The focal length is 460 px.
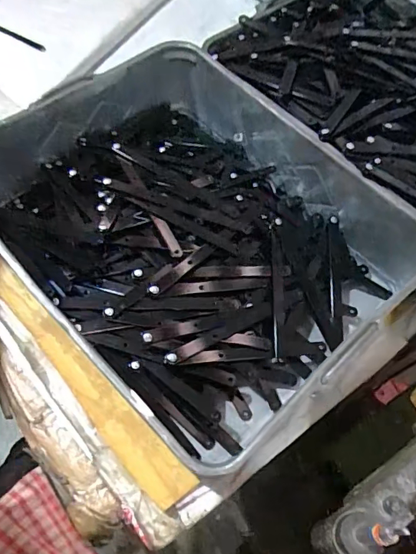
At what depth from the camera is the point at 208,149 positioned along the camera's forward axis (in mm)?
751

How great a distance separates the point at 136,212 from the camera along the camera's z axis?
632 millimetres

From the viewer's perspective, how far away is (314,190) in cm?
67.7

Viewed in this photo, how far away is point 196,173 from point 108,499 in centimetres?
45.4

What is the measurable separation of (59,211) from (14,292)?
128 mm

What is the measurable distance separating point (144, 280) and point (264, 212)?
0.202 meters

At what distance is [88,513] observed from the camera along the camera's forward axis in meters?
0.534

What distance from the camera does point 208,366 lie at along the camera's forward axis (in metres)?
0.553

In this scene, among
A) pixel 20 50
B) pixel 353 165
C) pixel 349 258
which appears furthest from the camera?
pixel 20 50

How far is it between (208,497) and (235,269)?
0.939 ft

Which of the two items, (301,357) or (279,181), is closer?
(301,357)

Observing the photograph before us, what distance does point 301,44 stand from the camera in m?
0.715

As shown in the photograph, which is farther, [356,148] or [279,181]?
[279,181]

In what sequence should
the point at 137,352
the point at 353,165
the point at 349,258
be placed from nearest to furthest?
the point at 137,352 < the point at 353,165 < the point at 349,258

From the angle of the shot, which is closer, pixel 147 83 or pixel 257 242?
pixel 257 242

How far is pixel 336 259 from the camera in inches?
25.88

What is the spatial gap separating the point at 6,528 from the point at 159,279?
34.4cm

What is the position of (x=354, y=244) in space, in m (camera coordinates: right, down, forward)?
(0.210, -0.045, 0.666)

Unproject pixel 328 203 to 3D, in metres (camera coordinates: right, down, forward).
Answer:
(0.172, -0.102, 0.670)

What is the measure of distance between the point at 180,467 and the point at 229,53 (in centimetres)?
60.2

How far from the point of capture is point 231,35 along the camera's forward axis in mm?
768

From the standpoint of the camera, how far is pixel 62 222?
65.6cm

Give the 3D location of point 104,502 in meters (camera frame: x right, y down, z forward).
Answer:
(-0.124, 0.269, 0.531)
